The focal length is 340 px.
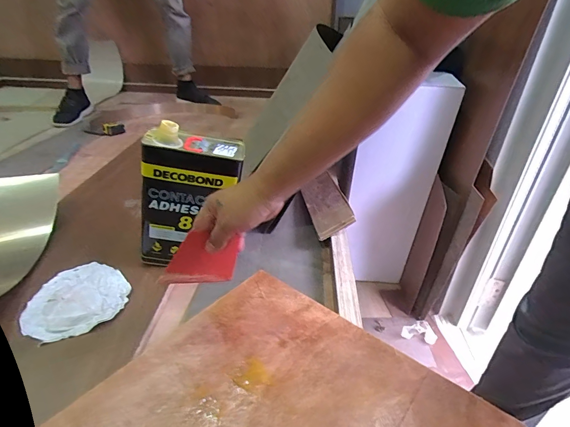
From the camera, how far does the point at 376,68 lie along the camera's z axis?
0.360m

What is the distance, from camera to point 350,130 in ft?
1.311

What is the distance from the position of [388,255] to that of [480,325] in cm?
34.4

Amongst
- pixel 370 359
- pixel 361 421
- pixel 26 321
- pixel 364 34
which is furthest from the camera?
pixel 26 321

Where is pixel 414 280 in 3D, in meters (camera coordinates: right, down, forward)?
(0.410, 0.212, 1.088)

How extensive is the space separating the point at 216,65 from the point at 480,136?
1353 mm

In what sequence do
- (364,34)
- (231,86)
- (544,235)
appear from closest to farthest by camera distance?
(364,34) → (544,235) → (231,86)

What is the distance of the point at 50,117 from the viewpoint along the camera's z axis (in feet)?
4.685

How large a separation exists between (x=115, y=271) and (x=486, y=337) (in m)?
1.073

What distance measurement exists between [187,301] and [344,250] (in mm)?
318

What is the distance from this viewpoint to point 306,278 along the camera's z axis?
68.1cm

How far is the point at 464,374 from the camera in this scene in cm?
90.7

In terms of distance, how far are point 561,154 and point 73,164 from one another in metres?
1.310

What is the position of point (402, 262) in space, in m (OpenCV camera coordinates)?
(0.381, 0.158, 1.112)

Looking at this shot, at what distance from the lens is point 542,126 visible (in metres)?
0.714

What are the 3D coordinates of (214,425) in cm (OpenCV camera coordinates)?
(-8.0, 24.0, 38.8)

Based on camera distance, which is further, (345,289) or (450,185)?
(450,185)

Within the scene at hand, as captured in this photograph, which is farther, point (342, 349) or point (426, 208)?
point (426, 208)

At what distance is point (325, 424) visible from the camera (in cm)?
39.3

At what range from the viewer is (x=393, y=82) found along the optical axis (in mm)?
369

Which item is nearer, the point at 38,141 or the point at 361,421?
the point at 361,421

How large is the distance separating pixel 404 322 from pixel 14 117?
1715 millimetres

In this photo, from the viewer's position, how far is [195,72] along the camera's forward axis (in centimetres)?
166.5
